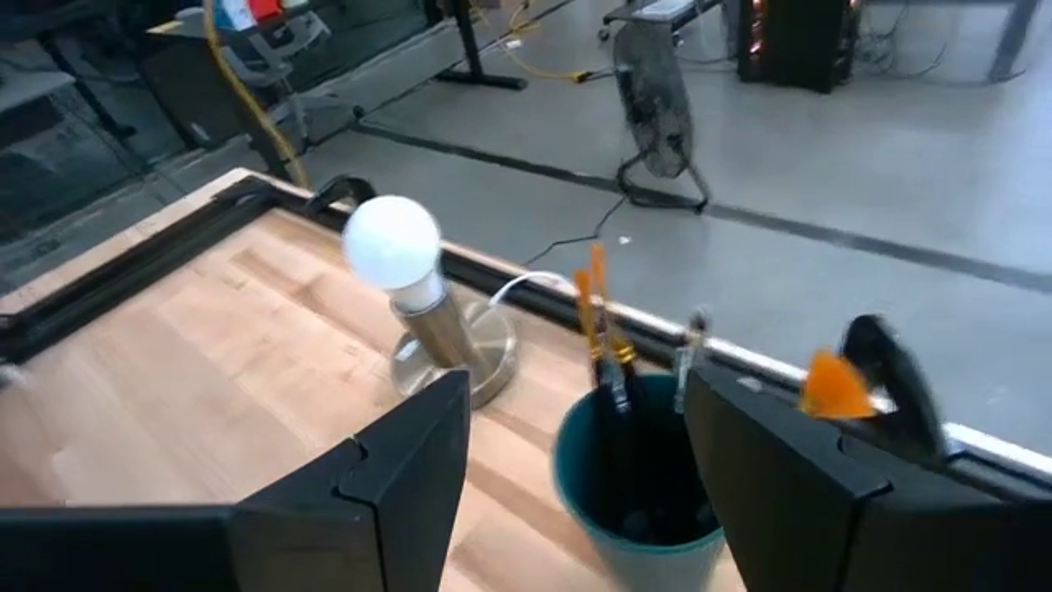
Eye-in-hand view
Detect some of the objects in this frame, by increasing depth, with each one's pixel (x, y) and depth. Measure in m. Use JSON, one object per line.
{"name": "paint brush", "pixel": [587, 321], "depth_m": 0.228}
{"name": "paint brush", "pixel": [623, 352], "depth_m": 0.236}
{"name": "dark green cup", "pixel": [581, 481], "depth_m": 0.237}
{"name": "lamp with white bulb", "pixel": [392, 244], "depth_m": 0.313}
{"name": "black floor fan", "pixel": [650, 81], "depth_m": 1.739}
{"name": "black computer tower", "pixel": [801, 43], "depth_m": 2.298}
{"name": "yellow cable", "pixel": [285, 148], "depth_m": 2.311}
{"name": "black computer tower", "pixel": [183, 76], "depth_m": 2.900}

